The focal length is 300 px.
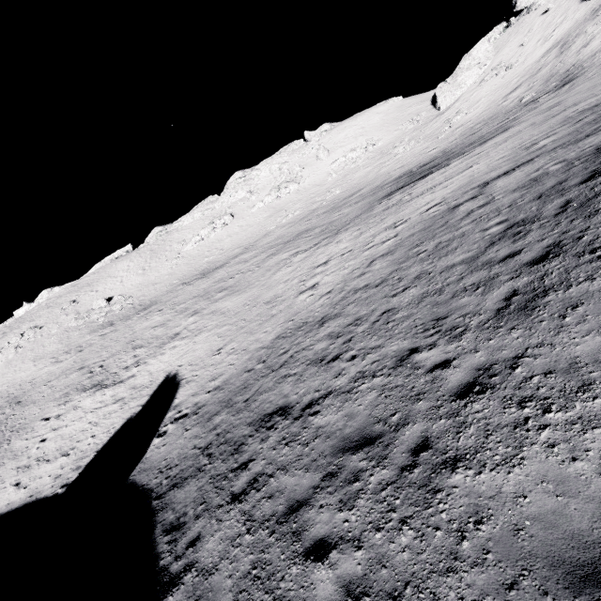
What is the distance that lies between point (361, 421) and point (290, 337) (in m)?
8.38

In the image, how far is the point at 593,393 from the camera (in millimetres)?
4109

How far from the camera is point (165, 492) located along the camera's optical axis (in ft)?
33.6

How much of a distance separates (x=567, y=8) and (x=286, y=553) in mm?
66326

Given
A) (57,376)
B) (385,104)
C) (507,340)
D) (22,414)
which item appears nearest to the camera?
(507,340)

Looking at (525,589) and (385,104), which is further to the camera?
(385,104)

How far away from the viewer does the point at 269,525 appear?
606 centimetres

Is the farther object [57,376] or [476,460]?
[57,376]

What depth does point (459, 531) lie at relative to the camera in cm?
380

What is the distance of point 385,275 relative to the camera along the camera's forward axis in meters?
13.3

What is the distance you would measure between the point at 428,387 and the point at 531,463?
242 cm

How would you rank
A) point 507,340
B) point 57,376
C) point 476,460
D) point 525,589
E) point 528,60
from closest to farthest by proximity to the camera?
point 525,589 < point 476,460 < point 507,340 < point 57,376 < point 528,60

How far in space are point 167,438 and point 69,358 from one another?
32.6 meters

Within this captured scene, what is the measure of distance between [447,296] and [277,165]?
238 feet

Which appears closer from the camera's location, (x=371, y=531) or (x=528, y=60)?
(x=371, y=531)

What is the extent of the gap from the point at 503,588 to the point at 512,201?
39.0 ft

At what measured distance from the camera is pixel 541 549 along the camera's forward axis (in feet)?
10.5

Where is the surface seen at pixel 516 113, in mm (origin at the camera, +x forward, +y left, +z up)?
(31953, -23016, 19921)

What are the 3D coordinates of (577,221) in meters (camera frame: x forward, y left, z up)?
(7.61, -7.00, 2.01)

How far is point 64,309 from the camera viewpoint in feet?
176

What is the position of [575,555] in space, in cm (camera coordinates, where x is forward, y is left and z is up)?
(300, -274, -254)

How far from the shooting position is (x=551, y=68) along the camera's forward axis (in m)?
35.7

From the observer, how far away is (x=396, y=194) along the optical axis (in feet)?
84.6
